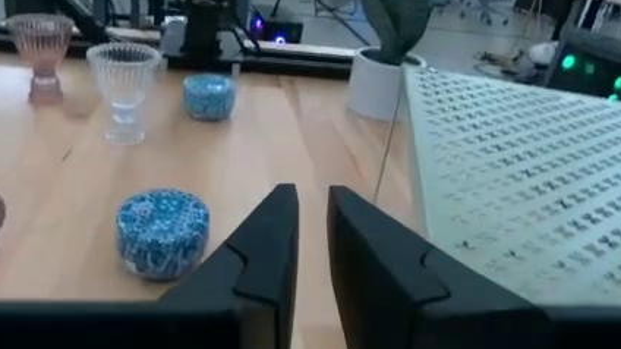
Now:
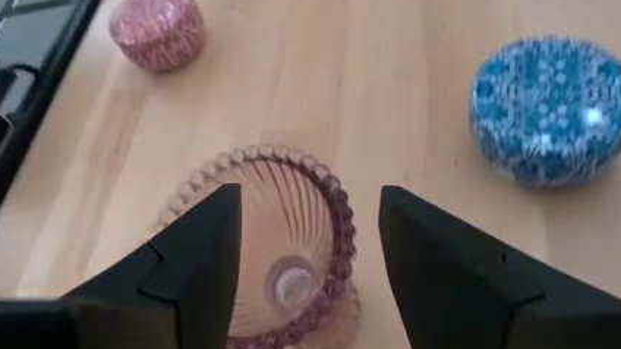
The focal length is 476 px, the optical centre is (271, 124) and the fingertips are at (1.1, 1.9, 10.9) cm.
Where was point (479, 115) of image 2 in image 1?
[119, 219]
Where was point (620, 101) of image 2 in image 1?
[197, 220]
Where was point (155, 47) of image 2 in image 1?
out of view
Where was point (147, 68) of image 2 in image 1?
out of view
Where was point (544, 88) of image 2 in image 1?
[162, 212]
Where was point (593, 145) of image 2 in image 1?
[177, 239]
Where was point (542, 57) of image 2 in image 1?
[166, 198]
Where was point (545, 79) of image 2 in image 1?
[164, 208]
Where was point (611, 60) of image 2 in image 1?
[200, 202]
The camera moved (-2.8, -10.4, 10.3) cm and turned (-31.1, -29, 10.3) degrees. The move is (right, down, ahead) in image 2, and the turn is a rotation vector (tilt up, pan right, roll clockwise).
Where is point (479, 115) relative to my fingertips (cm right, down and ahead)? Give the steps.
In image 1: (119, 219)
Lens distortion: small
Without the rotation = (119, 219) rotated by (31.1, 29, -10.3) degrees = (365, -48)
Disparity in y = -48 − 115 = -163 px
Pixels from centre = -48 − 124 = -172 px
Depth = (focal length × move down − pixels from centre × move ahead) ÷ disparity = (476 × (-10.4) − (-172) × 10.3) ÷ (-163) = (-4950.4 − (-1771.6)) ÷ (-163) = -3178.8 ÷ (-163) = 19.5 cm
Right of the camera = (x − centre x) × depth ÷ focal length = (479 − 271) × 19.5 ÷ 476 = 8.5 cm
Down from the camera = (y − centre y) × depth ÷ focal length = (115 − 124) × 19.5 ÷ 476 = -0.4 cm
From the fingertips = (right, down, depth) − fingertips = (8.5, -0.4, 19.5) − (1.1, 1.9, 10.9) = (7.4, -2.3, 8.6) cm
Between the fingers? no
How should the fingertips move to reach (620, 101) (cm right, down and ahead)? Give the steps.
In image 1: (197, 220)
Lens distortion: small
Without the rotation = (197, 220) rotated by (31.1, 29, -10.3) degrees = (448, -65)
Disparity in x = 448 − 620 = -172 px
Pixels from centre = 448 − 271 = 177 px
Depth = (focal length × move right − pixels from centre × move ahead) ÷ disparity = (476 × (-2.8) − 177 × 10.3) ÷ (-172) = (-1332.8 − 1823.1) ÷ (-172) = -3155.9 ÷ (-172) = 18.3 cm
Right of the camera ≈ 13.6 cm
Down from the camera ≈ -0.9 cm
From the fingertips = (right, down, depth) − fingertips = (13.6, -0.9, 18.3) − (1.1, 1.9, 10.9) = (12.5, -2.8, 7.4) cm
Between the fingers? no
